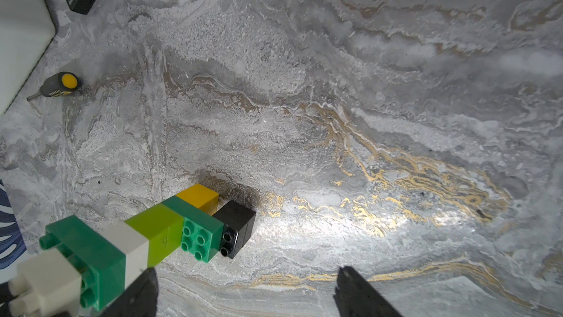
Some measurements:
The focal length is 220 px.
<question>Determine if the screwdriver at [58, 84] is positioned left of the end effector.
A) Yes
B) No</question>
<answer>A</answer>
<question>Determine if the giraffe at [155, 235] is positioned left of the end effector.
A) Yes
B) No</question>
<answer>A</answer>
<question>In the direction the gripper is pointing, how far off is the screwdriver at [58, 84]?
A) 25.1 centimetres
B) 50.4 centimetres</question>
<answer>A</answer>
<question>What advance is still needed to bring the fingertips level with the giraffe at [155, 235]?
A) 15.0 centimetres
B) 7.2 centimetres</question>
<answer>B</answer>
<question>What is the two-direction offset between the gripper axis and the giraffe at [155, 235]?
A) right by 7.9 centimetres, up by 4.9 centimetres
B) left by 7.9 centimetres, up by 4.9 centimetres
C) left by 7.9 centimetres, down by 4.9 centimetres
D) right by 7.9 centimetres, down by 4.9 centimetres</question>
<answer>C</answer>
